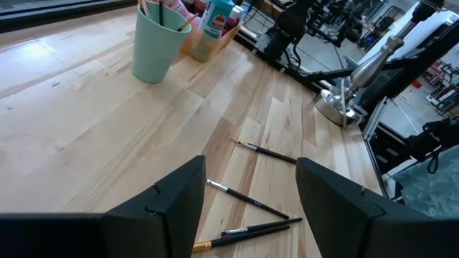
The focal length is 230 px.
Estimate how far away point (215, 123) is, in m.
0.410
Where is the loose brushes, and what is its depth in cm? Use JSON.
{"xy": [249, 200], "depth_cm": 32.6}
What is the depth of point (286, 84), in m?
0.710
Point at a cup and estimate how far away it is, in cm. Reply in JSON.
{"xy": [156, 41], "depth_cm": 33.6}
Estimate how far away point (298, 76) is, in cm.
76.3
